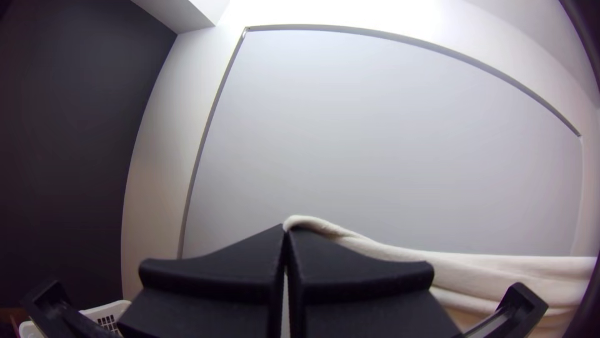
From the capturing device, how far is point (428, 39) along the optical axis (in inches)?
22.22

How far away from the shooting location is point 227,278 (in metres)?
0.039

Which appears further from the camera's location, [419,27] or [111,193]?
[111,193]

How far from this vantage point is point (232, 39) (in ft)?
2.955

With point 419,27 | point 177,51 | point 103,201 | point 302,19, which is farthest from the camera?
point 177,51

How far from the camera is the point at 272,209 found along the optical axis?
71.0cm

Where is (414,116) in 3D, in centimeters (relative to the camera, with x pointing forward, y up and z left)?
(57.3, 17.9, -40.8)

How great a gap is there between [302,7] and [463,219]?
1069 mm

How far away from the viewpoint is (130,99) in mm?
995

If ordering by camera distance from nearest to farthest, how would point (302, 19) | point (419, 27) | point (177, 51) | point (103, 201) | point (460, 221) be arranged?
point (460, 221) → point (419, 27) → point (302, 19) → point (103, 201) → point (177, 51)

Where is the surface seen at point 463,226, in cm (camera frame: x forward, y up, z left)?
(47.2, -16.3, -54.3)

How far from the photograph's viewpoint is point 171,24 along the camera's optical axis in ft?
3.314

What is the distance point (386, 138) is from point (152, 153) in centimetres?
109.5

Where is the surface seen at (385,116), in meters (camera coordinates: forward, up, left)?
(0.611, 0.177, -0.316)

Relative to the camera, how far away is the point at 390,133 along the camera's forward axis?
599 millimetres

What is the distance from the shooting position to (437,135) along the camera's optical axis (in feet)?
1.765

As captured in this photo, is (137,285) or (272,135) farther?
(137,285)

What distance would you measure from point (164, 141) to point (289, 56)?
0.727 metres

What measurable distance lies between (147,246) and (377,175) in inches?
45.36

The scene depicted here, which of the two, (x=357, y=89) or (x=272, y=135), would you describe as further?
(x=272, y=135)

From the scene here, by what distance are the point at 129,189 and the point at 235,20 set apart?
3.798 feet

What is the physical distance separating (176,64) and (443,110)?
52.70 inches

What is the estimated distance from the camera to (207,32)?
99.0 centimetres
